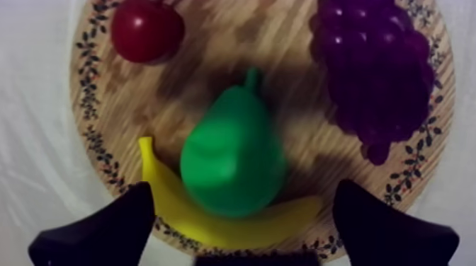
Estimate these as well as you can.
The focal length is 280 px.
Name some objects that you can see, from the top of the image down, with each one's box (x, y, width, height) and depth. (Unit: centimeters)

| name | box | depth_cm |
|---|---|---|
| purple grape bunch | [310, 0, 125, 165] | 13.0 |
| round wooden plate | [71, 0, 384, 260] | 22.4 |
| red apple | [111, 0, 74, 63] | 16.1 |
| green pear | [181, 69, 105, 149] | 15.6 |
| yellow banana | [139, 137, 183, 112] | 19.6 |

